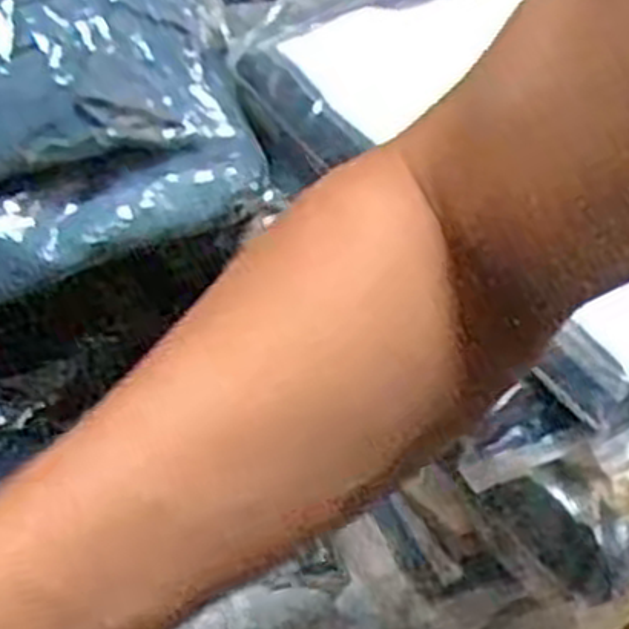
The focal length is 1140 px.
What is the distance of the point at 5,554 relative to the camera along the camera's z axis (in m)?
0.285

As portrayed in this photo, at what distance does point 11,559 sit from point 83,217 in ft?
0.993

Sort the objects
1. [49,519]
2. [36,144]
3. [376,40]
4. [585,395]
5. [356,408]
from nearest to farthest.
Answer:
1. [49,519]
2. [356,408]
3. [585,395]
4. [36,144]
5. [376,40]

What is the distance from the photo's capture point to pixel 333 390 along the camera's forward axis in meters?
0.322

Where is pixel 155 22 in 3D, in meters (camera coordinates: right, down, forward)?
(-0.081, -0.149, 0.587)

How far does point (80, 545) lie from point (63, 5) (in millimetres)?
346

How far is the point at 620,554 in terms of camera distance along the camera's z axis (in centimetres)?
48.9

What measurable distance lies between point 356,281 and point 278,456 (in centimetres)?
5.5

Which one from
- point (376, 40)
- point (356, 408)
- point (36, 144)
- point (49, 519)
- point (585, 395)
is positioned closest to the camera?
point (49, 519)

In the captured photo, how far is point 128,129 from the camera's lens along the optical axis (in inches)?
22.04

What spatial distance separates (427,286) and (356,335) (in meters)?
0.025

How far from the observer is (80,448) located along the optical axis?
0.304 meters

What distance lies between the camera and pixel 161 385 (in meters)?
0.314

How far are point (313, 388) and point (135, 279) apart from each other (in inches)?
11.59

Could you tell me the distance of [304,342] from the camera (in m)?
0.322

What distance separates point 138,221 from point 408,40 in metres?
0.193

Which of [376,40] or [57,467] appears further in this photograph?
[376,40]

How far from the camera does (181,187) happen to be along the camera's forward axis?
0.574 m

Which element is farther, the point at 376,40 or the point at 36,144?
the point at 376,40

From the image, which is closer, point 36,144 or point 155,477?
point 155,477

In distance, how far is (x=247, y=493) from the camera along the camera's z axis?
31.4cm

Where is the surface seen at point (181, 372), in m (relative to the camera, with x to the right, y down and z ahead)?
(-0.037, 0.016, 0.318)

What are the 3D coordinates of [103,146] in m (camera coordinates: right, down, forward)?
(-0.102, -0.081, 0.557)
